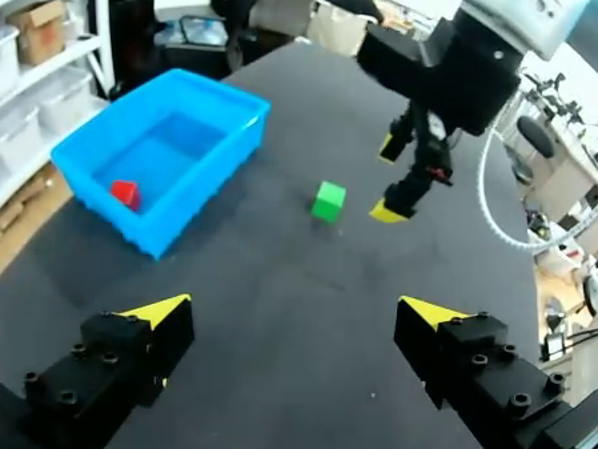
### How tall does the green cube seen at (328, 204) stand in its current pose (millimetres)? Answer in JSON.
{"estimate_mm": 29}

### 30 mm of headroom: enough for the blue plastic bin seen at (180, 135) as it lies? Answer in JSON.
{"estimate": false}

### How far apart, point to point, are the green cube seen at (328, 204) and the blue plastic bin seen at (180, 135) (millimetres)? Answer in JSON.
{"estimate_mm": 229}

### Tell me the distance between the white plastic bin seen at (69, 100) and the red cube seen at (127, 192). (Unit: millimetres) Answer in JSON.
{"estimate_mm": 1257}

